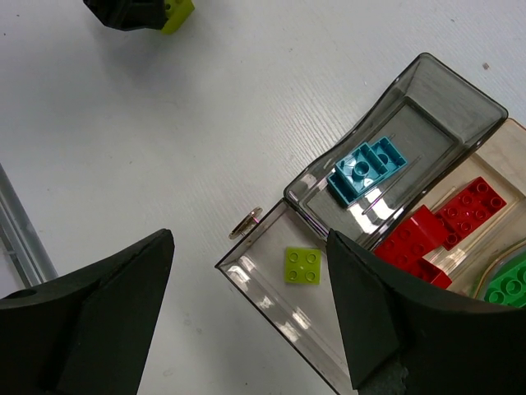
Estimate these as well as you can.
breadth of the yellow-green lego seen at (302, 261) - 3 centimeters
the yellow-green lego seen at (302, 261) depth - 29 centimeters
